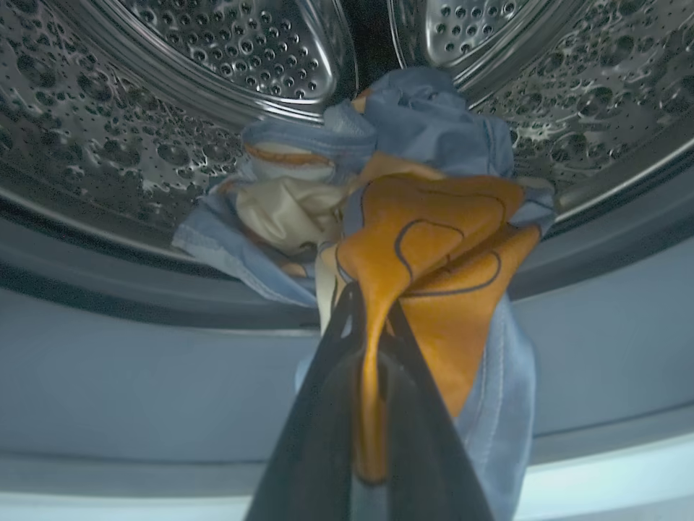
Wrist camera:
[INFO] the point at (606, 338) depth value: 118 mm.
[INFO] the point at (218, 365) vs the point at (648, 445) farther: The point at (218, 365).
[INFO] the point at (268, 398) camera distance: 167 mm.
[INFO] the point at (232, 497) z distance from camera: 145 mm.
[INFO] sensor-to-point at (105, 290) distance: 173 mm.
